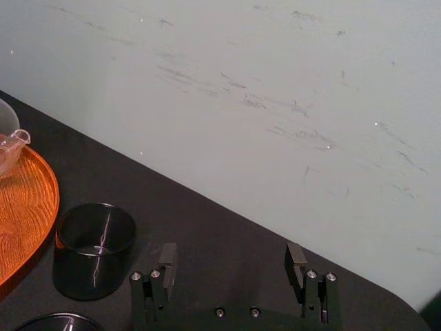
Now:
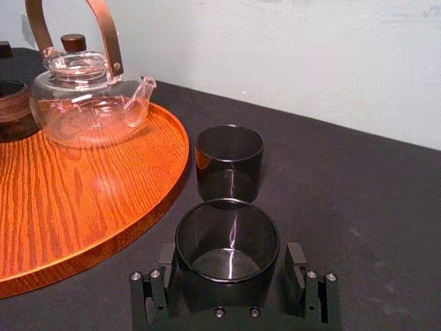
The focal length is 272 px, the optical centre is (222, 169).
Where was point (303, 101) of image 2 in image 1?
[196, 176]
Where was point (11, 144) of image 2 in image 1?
out of view
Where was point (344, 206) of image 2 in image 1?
[207, 302]
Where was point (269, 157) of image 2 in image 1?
[147, 235]
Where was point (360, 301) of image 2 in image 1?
out of view
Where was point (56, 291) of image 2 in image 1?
out of view
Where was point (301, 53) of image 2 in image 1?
[200, 134]
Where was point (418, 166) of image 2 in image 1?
[279, 259]
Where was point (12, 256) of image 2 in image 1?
out of view
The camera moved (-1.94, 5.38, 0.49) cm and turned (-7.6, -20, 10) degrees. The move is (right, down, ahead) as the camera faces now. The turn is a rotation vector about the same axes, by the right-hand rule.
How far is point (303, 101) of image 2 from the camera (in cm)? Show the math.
In image 1: (196, 176)
Lens distortion: small
Without the rotation = (196, 176) rotated by (7.6, 20, -10) degrees = (291, 135)
Parallax in y = 135 - 101 = 34 px
Pixels from centre = 135 - 169 = -34 px
Depth = (focal length * move down - pixels from centre * move ahead) / parallax = (272 * 5.38 - (-34) * 0.49) / 34 = (1463.36 - (-16.66)) / 34 = 1480.02 / 34 = 43.5 cm
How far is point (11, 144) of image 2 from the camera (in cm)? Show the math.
In image 1: out of view, so can't triangulate
Estimated depth ~ 34.9 cm
